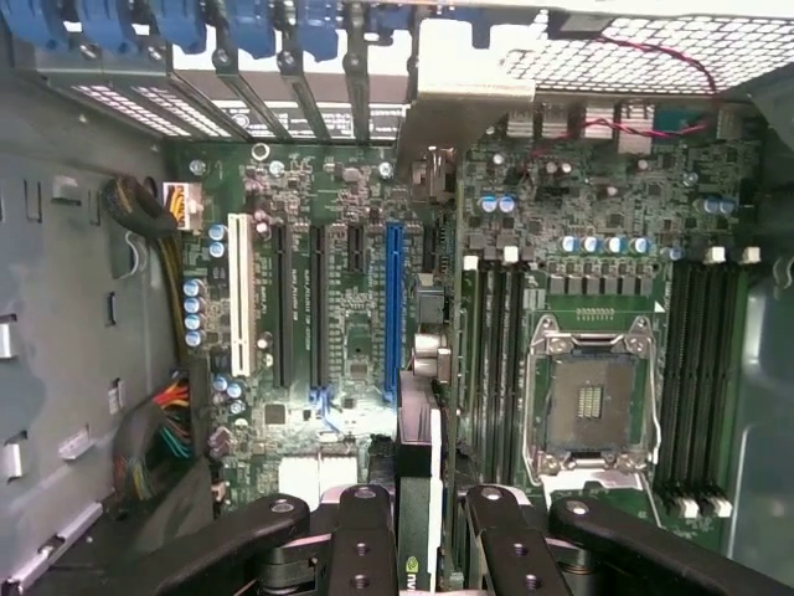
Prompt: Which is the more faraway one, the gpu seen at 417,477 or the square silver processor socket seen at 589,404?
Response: square silver processor socket

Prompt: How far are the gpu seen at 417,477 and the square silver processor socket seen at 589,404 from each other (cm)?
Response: 19.5

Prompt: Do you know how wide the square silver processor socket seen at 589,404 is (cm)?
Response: 7.2

